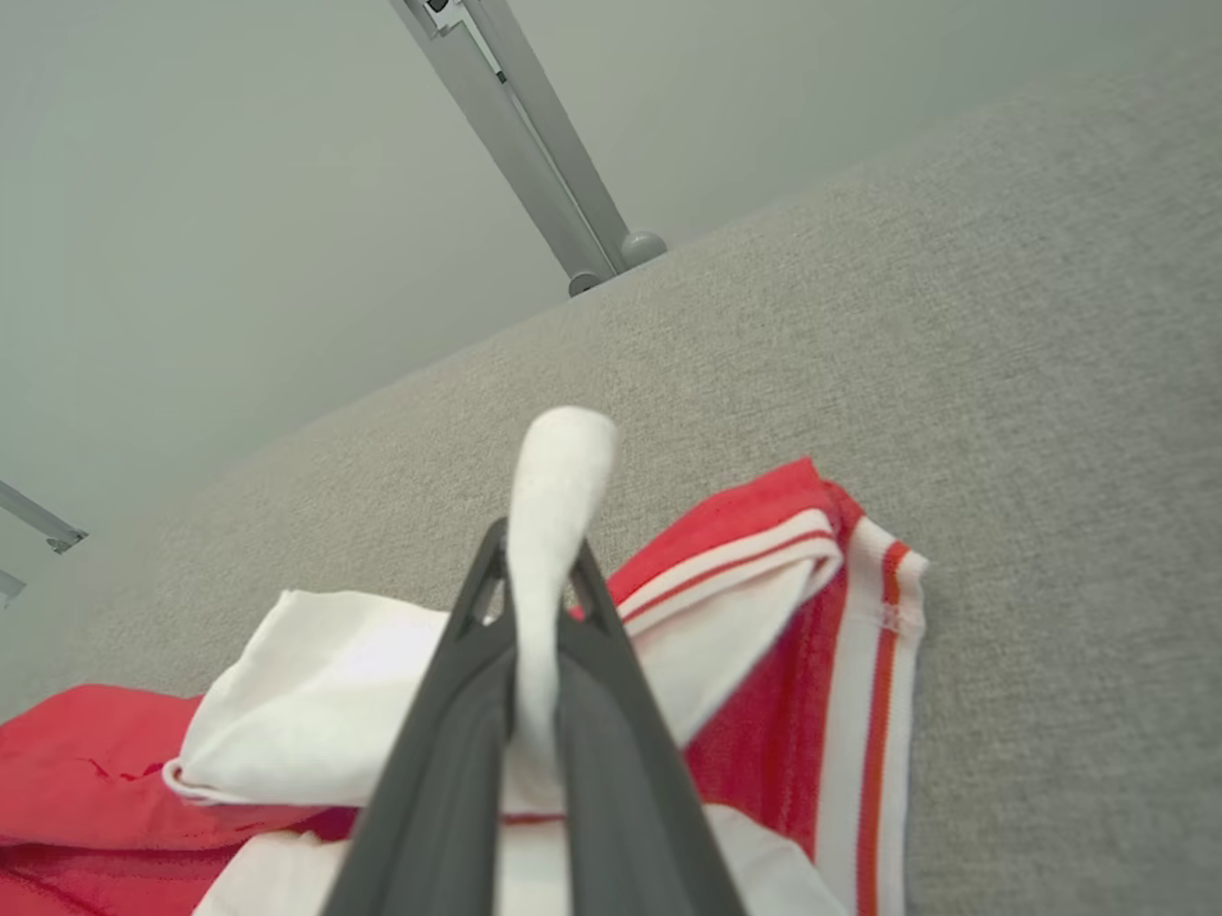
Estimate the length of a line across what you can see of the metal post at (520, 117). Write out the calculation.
True size ≈ 7.1 cm
Endpoints: (482, 141), (555, 96)
Size in the image = √((555 − 482)² + (141 − 96)²) = 86 px
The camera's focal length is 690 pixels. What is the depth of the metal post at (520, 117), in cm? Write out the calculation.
Distance = focal length × true size ÷ size in the image = 690 × 7.1 ÷ 86 = 57.0 cm
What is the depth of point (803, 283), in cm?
25.2
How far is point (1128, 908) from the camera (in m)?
0.104
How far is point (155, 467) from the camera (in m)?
1.003
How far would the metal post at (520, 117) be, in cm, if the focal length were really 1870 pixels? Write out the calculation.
Distance = focal length × true size ÷ size in the image = 1870 × 7.1 ÷ 86 = 154.4 cm
